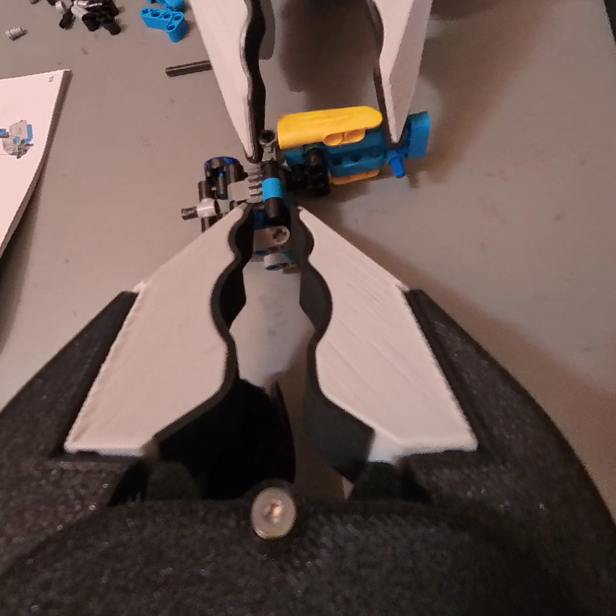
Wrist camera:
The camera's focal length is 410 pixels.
**Question:** what is distance of the surface at column 382, row 190 to the camera
Round it.
**Answer:** Roughly 18 centimetres.

**Question:** Range to the surface at column 522, row 123? Round it.
**Answer:** Roughly 18 centimetres.

**Question:** Estimate the true distance between the surface at column 110, row 435 and the surface at column 443, row 39. Round it.
**Answer:** Roughly 22 centimetres.

**Question:** Would you say the surface at column 235, row 15 is behind the surface at column 110, row 435, depth-wise, from the camera's view?
**Answer:** Yes.

**Question:** Calculate the distance from the surface at column 235, row 15 to the surface at column 382, row 190. Round it.
**Answer:** Roughly 9 centimetres.

